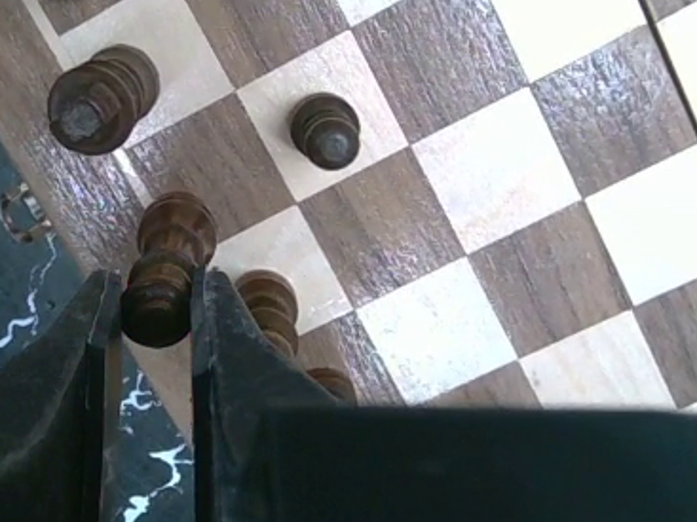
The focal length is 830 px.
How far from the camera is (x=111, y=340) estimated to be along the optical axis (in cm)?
10.7

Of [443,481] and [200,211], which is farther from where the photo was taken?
[200,211]

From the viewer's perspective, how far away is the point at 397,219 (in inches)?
7.90

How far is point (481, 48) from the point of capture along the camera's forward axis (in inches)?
7.46

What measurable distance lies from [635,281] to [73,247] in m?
0.14

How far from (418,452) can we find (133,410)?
0.712ft

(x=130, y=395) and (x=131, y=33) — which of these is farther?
(x=130, y=395)

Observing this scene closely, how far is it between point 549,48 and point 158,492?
0.17 meters

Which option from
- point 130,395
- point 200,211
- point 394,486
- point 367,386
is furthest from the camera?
point 130,395

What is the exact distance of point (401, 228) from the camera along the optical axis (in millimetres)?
202

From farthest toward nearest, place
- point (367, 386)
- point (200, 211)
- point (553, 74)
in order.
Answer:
point (367, 386) > point (553, 74) > point (200, 211)

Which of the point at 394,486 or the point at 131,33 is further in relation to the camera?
the point at 131,33

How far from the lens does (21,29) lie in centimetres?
17.6

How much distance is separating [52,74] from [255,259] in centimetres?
6.5

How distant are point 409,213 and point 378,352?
0.119 ft

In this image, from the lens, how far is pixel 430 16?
186 millimetres

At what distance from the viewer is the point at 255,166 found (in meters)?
0.19

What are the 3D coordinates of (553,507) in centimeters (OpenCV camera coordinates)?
(0.7, 0.9, 3.4)

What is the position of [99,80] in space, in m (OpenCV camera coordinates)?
(-0.044, -0.032, 0.139)

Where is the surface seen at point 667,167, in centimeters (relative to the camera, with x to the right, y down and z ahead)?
(7.2, -2.2, 20.3)

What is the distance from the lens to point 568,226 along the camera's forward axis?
0.20 meters

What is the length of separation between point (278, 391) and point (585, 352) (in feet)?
0.47

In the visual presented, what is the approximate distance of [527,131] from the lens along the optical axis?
197 mm
